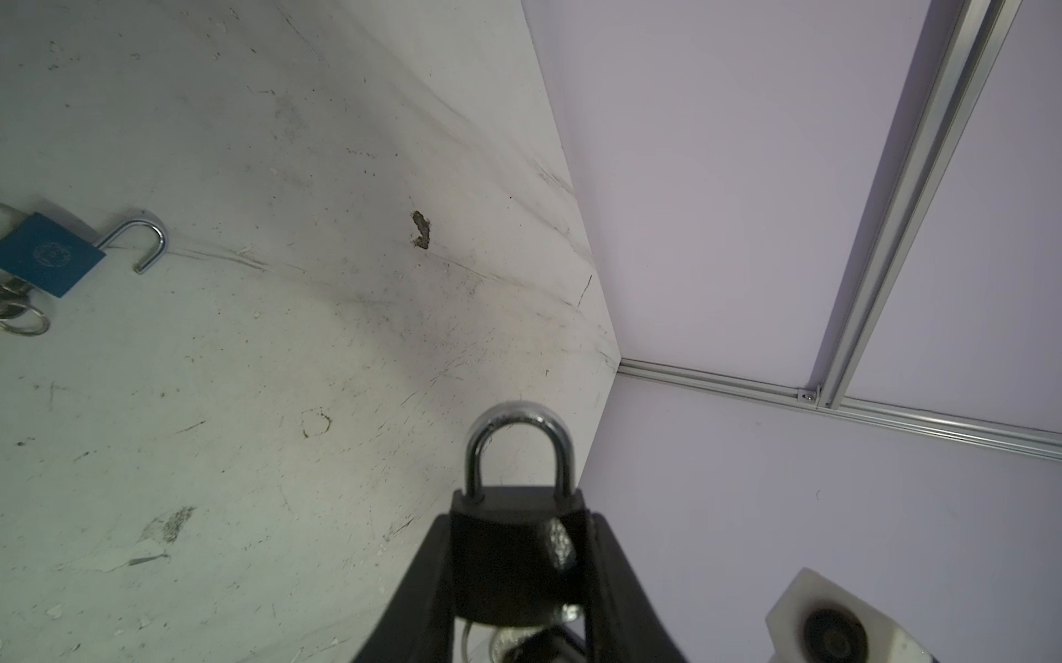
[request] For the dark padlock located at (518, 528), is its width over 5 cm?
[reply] no
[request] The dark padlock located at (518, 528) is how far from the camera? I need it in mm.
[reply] 83 mm or so.
